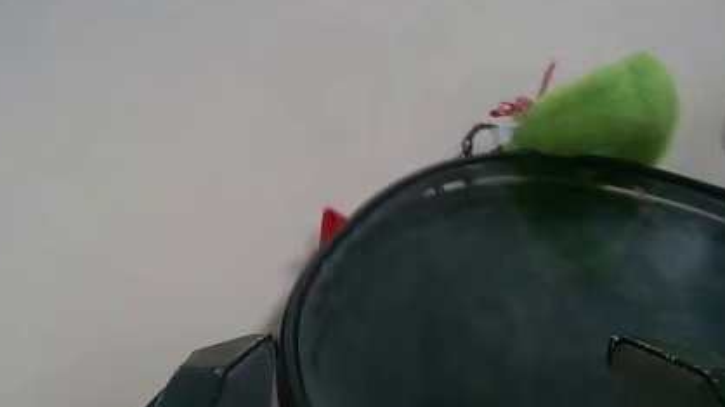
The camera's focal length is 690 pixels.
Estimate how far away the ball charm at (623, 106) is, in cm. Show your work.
Physical size ≈ 5.2 cm
Edge pixels: (538, 97), (679, 112)
Size in the image = √((679 − 538)² + (112 − 97)²) = 142 px
Distance = focal length × physical size / size in the image = 690 × 5.2 / 142 = 25.3 cm
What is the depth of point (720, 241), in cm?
23.6
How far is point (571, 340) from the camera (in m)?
0.200
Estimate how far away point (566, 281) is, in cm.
21.9
